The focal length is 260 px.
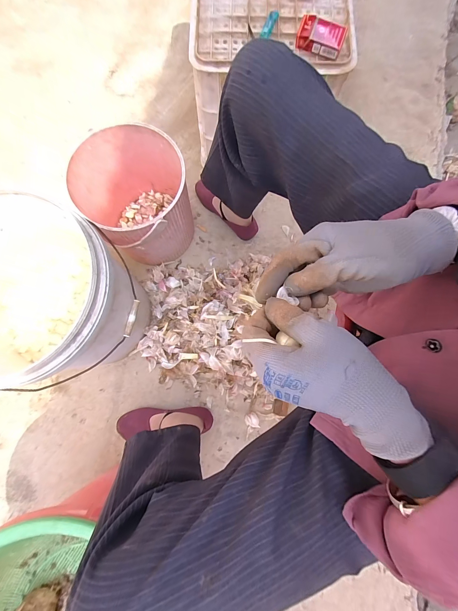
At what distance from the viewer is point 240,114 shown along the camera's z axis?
31.6cm

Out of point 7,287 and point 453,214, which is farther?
point 7,287

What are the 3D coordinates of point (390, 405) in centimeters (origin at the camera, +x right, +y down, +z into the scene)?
(11.0, 6.8, 17.8)

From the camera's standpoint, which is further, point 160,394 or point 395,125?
point 395,125

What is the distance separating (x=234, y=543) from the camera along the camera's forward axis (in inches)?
8.96

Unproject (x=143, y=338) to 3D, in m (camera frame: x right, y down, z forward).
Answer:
(-0.226, 0.086, 0.693)

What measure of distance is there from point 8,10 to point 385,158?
1436mm

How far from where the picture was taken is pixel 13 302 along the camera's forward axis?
54.1 cm

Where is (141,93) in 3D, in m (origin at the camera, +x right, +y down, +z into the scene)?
(-0.290, -0.701, 0.867)

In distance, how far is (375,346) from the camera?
28.4 cm

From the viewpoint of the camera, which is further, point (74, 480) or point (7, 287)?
point (74, 480)

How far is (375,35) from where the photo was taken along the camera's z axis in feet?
2.942

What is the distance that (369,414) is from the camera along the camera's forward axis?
0.179 meters

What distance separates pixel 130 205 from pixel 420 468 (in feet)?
2.755

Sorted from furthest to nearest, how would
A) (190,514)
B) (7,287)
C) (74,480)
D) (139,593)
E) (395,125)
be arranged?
1. (395,125)
2. (74,480)
3. (7,287)
4. (190,514)
5. (139,593)

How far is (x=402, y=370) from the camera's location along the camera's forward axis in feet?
0.849

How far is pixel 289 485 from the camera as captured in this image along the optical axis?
10.64 inches

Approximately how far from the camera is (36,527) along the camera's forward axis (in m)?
0.343

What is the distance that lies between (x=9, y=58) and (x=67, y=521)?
134.6 centimetres

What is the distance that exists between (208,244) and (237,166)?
1.269 ft

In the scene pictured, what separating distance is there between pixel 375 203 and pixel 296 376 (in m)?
0.239

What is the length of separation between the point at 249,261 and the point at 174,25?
905 mm

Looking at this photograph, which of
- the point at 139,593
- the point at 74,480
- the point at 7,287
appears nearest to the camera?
the point at 139,593
